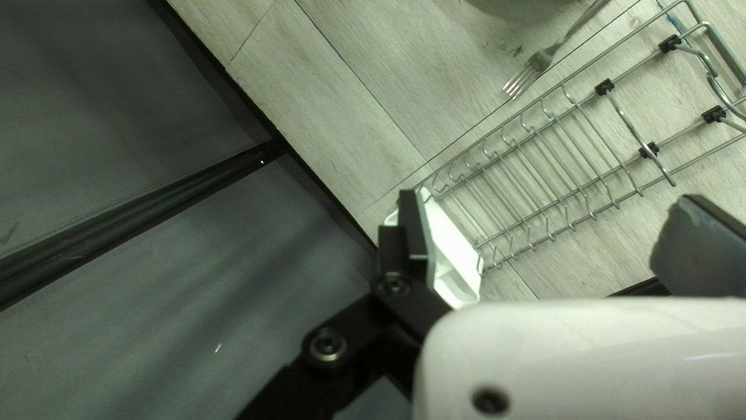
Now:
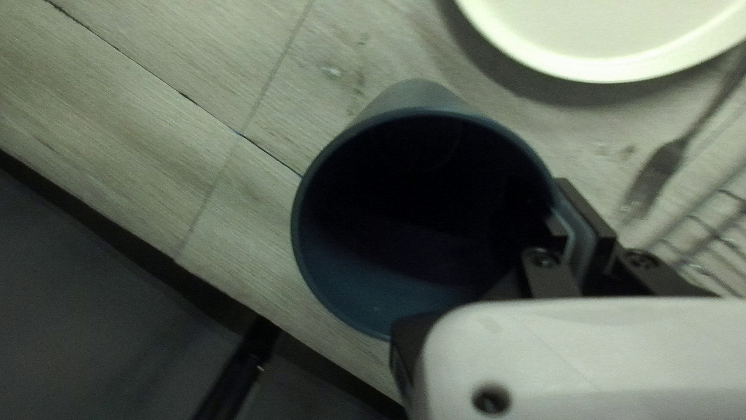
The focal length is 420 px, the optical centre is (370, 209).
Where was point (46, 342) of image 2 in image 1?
[141, 88]
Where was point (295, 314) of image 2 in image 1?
[292, 125]
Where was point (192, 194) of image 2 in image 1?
[245, 23]
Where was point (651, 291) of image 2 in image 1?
on the gripper
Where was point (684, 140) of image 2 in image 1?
[553, 50]
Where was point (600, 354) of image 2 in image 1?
on the gripper
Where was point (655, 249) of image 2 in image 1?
[523, 125]
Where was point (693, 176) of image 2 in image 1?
[555, 77]
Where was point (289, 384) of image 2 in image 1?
[278, 178]
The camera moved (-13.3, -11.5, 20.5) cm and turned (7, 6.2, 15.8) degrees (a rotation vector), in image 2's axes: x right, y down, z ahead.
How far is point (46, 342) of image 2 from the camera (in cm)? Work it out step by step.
Match in image 1: (141, 88)
Lens distortion: small
With the camera's turn undone = (141, 88) rotated by (-7, -6.2, -15.8) degrees = (64, 211)
Disparity in y = 211 - 342 = -131 px
Pixels from centre = 211 - 209 = 2 px
Depth = (focal length * move down - pixels from centre * move ahead) / disparity = (420 * (-11.5) - 2 * 20.5) / (-131) = (-4830 - 41) / (-131) = -4871 / (-131) = 37.2 cm
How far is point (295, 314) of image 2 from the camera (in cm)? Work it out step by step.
Match in image 1: (292, 125)
Lens distortion: small
With the camera's turn undone = (292, 125) rotated by (-7, -6.2, -15.8) degrees = (232, 206)
Disparity in y = 206 - 314 = -108 px
Pixels from centre = 206 - 209 = -3 px
Depth = (focal length * move down - pixels from centre * move ahead) / disparity = (420 * (-11.5) - (-3) * 20.5) / (-108) = (-4830 - (-61.5)) / (-108) = -4768.5 / (-108) = 44.2 cm
